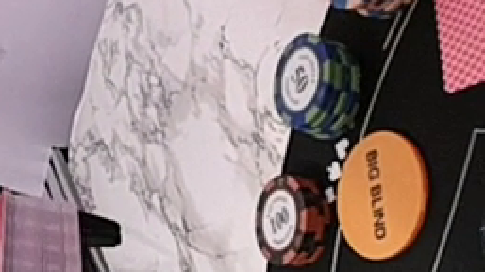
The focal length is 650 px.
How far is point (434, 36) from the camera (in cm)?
22.4
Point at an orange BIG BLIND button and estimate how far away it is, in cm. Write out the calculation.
Location: (384, 180)
Edge pixels: (383, 131), (383, 259)
Size in the image = 259 − 131 = 128 px
Real size ≈ 4.9 cm
Depth = focal length × real size ÷ size in the image = 650 × 4.9 ÷ 128 = 24.9 cm
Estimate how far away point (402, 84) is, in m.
0.24
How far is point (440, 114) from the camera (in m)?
0.22
